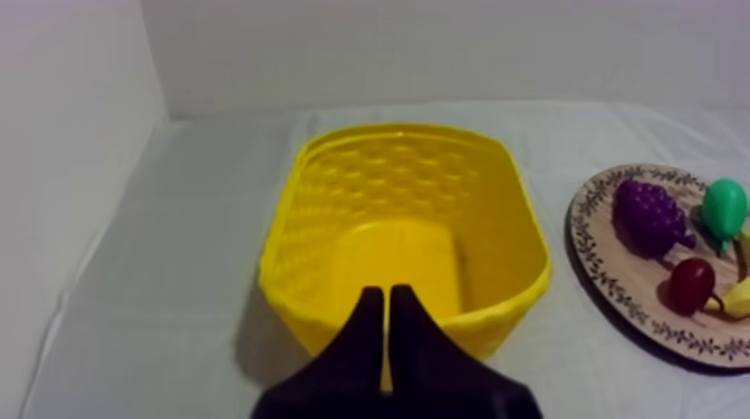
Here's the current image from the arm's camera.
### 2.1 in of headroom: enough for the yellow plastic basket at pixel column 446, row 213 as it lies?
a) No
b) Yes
a) No

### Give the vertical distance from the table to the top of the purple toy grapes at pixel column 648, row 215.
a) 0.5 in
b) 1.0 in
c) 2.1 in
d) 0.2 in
c) 2.1 in

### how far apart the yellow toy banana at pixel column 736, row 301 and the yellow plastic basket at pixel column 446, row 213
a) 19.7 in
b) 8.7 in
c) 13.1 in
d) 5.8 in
c) 13.1 in

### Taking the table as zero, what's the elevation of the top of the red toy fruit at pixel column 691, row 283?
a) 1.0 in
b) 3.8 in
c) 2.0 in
c) 2.0 in

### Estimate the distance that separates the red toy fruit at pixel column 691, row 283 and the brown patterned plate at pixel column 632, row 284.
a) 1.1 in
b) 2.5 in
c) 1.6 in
b) 2.5 in

